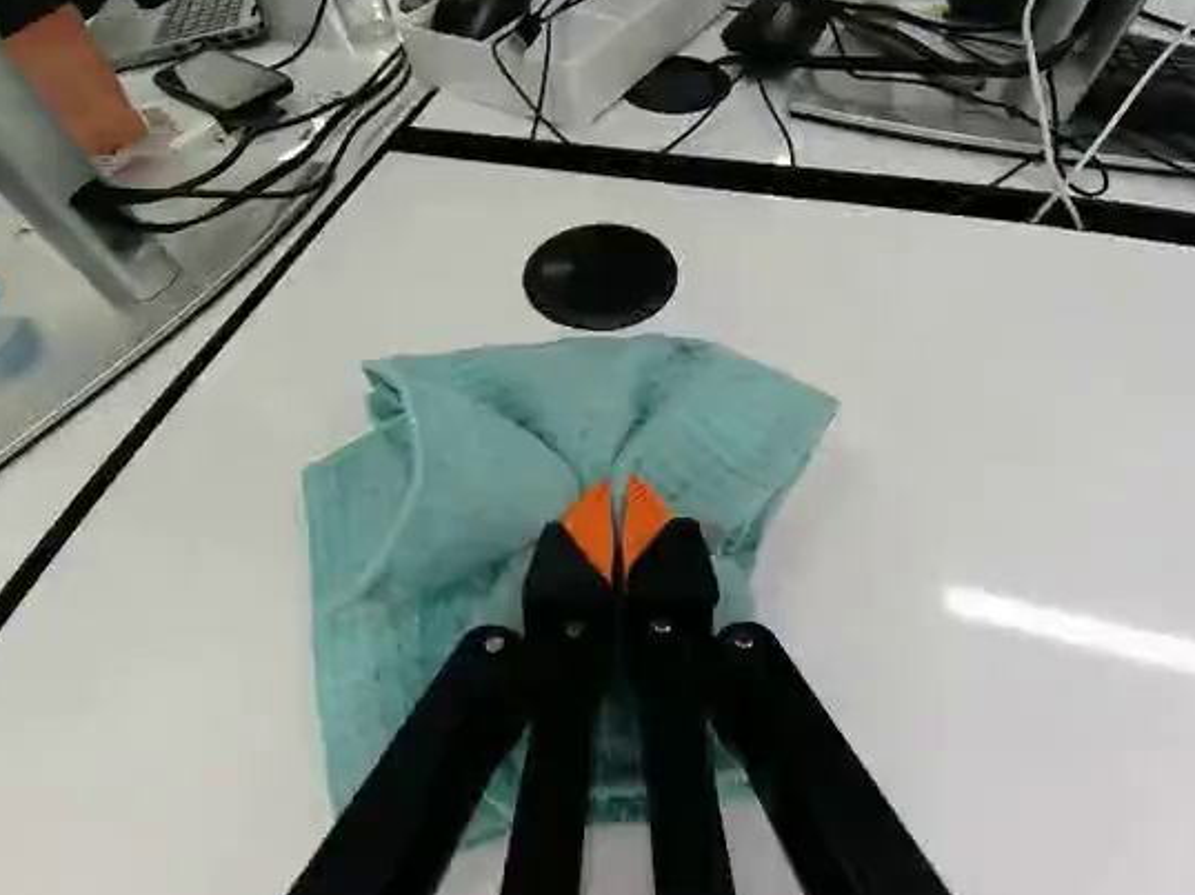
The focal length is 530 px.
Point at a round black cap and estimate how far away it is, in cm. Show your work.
Location: (600, 276)
Edge pixels: (523, 277), (676, 277)
Size in the image = 676 - 523 = 153 px
Physical size ≈ 8.6 cm
Distance from the camera = focal length · physical size / size in the image = 530 · 8.6 / 153 = 29.8 cm
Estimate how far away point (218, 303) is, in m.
0.368
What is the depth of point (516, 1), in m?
0.387
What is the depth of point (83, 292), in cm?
36.7
